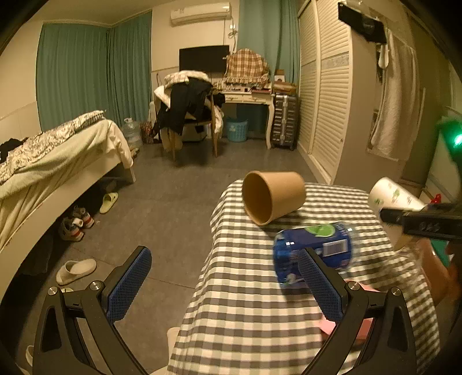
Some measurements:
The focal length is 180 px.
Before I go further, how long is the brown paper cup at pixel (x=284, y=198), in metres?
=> about 0.111 metres
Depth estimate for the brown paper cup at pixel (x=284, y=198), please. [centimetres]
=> about 25.9 centimetres
